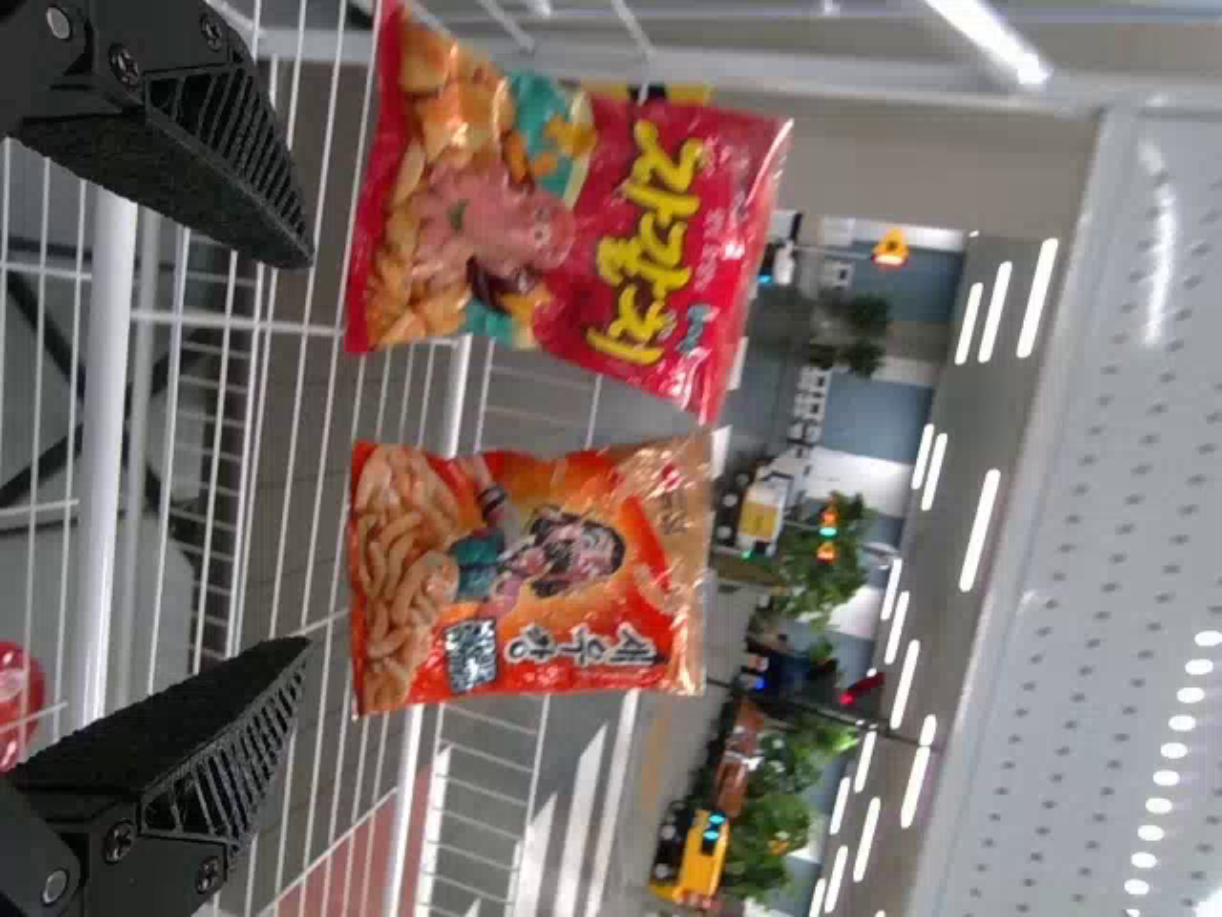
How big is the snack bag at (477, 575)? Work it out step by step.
True size ~ 20.6 cm
Endpoints: (352, 579), (704, 569)
Size in pixels = sqrt((704 - 352)**2 + (579 - 569)**2) = 352 px
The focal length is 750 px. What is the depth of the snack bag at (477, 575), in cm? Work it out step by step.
Distance from the camera = focal length * true size / size in pixels = 750 * 20.6 / 352 = 43.9 cm
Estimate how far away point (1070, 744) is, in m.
0.41
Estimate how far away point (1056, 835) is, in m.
0.41
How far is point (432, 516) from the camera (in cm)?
42.7
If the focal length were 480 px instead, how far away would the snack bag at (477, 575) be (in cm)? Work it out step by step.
Distance from the camera = focal length * true size / size in pixels = 480 * 20.6 / 352 = 28.1 cm
